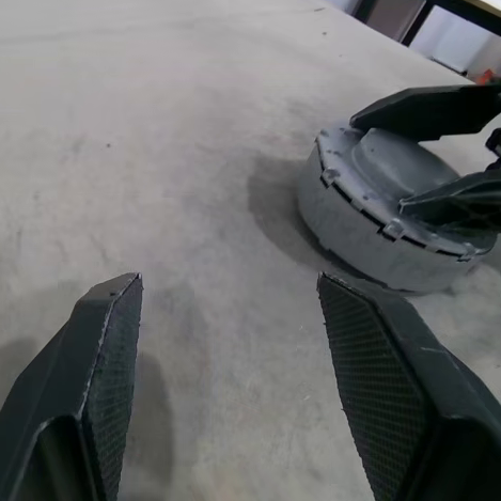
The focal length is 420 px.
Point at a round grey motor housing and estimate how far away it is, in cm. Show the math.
Pixel: (357, 175)
Edges: (311, 155), (474, 264)
Apparent size = √((474 - 311)² + (264 - 155)²) = 196 px
Real size ≈ 7.7 cm
Depth = focal length · real size / apparent size = 420 · 7.7 / 196 = 16.5 cm
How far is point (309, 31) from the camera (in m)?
0.385
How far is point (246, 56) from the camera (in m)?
0.292
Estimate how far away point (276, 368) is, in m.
0.123
